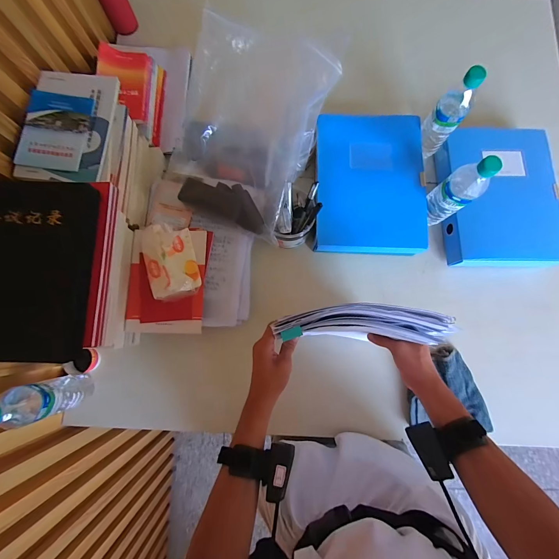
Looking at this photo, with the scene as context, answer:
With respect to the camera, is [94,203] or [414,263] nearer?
[94,203]

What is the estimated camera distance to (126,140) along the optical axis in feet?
1.87

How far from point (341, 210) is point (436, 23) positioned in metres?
0.69

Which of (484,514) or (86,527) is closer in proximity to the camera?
(484,514)

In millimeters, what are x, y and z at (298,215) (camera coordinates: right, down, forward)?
(42, -144, 645)

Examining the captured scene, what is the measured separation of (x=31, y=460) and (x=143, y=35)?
49.86 inches

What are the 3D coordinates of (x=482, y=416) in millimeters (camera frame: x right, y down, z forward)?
(418, 281, 590)

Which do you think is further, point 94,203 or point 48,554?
point 48,554

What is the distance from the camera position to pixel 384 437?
1.964ft

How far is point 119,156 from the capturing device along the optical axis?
549 millimetres

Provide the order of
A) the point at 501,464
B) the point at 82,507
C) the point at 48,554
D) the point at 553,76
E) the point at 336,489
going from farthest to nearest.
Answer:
the point at 553,76, the point at 82,507, the point at 48,554, the point at 336,489, the point at 501,464

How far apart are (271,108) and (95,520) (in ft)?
3.63

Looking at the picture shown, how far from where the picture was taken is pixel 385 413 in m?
0.61

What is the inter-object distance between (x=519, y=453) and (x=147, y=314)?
5.732 feet

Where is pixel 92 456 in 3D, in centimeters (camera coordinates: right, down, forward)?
(-46.3, 43.8, 71.0)

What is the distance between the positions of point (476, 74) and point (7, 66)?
813 millimetres

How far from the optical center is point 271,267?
2.322ft

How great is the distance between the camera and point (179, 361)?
63.5 cm

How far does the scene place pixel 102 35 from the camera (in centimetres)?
73.0

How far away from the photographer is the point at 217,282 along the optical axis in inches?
23.87

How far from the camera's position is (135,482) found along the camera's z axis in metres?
0.93

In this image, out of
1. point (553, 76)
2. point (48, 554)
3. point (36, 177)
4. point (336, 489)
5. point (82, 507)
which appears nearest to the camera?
point (336, 489)

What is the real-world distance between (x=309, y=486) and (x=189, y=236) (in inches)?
19.56
